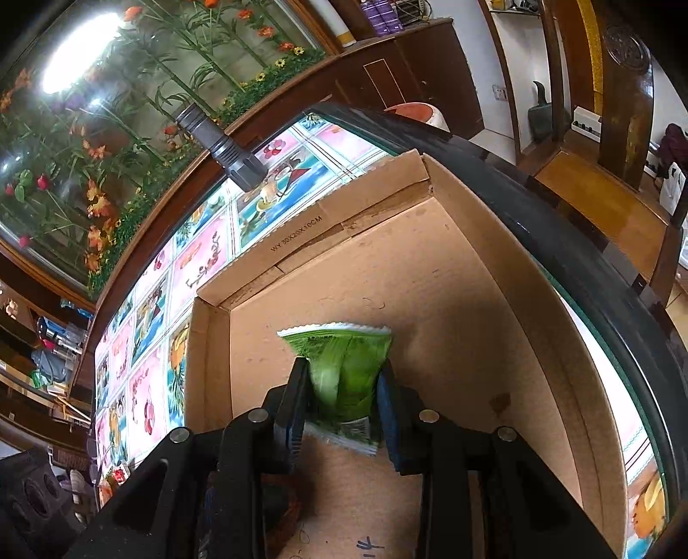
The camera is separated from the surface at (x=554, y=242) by 112 millimetres.
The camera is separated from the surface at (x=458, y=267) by 136 millimetres.
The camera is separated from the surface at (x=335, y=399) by 101 millimetres.
